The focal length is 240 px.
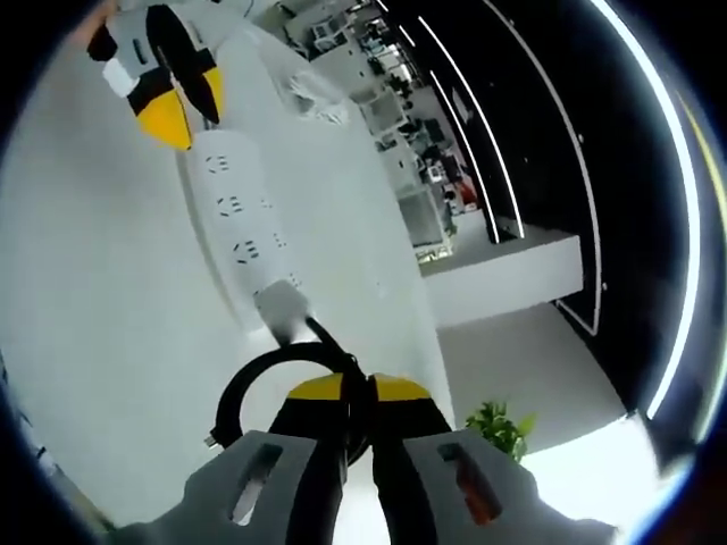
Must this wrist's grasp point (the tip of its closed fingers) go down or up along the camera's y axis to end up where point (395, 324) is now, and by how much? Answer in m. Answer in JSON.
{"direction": "down", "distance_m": 0.077}

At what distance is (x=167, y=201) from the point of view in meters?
0.155

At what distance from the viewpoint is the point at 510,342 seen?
8.874ft

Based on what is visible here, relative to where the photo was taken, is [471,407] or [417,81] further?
[417,81]

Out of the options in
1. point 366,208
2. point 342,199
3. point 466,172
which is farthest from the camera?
point 466,172

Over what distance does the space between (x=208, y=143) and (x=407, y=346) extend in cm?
64.1

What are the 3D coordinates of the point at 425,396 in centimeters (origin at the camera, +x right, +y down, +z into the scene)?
(2.6, 5.0, 8.6)

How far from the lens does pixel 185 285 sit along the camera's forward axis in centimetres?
16.4

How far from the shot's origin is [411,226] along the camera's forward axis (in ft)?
5.248

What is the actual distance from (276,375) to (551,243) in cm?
301.3

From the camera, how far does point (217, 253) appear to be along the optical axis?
0.669ft

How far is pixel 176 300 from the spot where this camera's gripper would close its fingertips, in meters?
0.166

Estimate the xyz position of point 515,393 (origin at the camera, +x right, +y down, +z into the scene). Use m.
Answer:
(1.639, 1.290, 1.945)

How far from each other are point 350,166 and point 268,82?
0.332 m

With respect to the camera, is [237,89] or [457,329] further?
[457,329]

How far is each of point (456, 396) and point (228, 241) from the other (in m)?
2.811

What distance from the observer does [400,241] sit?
90.4 centimetres

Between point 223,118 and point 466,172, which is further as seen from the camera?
point 466,172

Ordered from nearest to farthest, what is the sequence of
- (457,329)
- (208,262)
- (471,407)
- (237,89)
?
1. (208,262)
2. (237,89)
3. (471,407)
4. (457,329)

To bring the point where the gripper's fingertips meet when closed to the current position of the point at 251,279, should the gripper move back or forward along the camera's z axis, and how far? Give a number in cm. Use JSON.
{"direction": "forward", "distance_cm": 10.8}

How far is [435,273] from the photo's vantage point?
2689 millimetres

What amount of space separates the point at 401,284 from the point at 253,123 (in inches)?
23.77

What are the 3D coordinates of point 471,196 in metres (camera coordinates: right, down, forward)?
(2.351, -1.610, 4.568)

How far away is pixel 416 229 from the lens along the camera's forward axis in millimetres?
1588

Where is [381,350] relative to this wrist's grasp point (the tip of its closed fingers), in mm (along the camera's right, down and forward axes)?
(30, 110, 364)

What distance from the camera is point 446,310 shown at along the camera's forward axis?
2.748 m

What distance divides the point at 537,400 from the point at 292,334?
2.698 metres
